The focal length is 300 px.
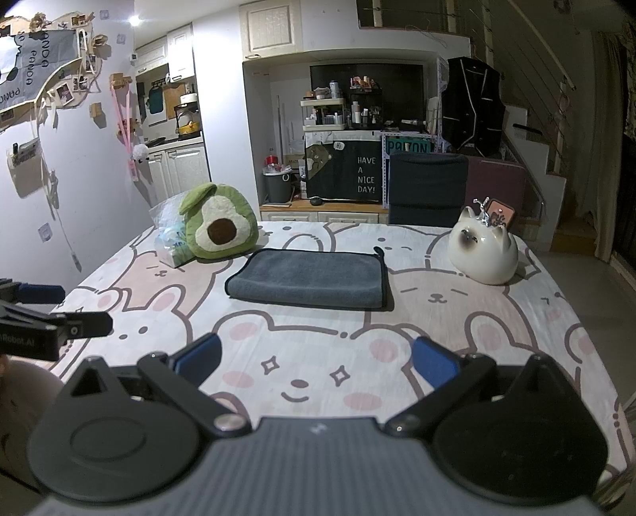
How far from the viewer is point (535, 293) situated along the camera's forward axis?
486 millimetres

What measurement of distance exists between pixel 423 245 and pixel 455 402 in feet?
2.188

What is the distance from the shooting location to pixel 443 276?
0.569 meters

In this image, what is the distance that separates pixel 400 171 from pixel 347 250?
758 mm

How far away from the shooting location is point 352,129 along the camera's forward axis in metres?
2.071

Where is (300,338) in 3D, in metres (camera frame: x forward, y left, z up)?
(0.454, 0.028, -0.108)

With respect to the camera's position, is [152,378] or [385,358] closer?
[152,378]

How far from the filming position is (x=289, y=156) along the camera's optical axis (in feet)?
8.509

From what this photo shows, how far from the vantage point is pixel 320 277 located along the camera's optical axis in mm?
576

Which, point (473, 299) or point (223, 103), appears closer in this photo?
point (473, 299)

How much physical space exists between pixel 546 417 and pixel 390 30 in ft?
7.313

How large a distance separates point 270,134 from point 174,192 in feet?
3.541

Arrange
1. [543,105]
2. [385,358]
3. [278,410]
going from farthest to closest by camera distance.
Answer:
1. [543,105]
2. [385,358]
3. [278,410]

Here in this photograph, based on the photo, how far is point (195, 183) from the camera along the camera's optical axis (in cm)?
247.4

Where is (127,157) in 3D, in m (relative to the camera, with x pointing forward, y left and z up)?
(1.057, 0.855, 0.503)

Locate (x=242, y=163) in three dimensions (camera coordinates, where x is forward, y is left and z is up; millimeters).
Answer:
(2260, 616, 869)

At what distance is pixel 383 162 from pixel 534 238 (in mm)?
1469

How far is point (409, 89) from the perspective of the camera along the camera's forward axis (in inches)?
80.86

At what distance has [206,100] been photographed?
199.7 centimetres

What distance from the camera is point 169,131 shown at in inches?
102.30

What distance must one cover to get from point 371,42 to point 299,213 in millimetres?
1475

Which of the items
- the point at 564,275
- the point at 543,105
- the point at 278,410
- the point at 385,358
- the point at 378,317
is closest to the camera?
the point at 278,410

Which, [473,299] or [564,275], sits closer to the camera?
[473,299]
